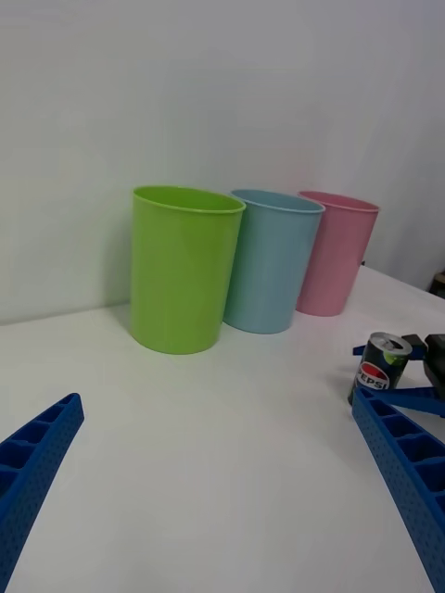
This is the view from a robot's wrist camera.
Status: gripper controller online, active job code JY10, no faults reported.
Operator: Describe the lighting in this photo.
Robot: Soft and fairly even, slightly dim.
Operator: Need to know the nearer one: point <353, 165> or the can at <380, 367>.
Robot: the can at <380, 367>
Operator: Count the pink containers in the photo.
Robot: There is one pink container.
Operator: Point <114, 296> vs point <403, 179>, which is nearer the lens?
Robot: point <114, 296>
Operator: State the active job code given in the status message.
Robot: JY10
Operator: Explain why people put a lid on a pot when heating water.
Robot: A lid traps heat so the water boils faster.
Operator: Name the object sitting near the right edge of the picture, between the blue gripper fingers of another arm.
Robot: It is a dark Pepsi can.
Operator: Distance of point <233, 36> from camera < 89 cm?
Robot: yes
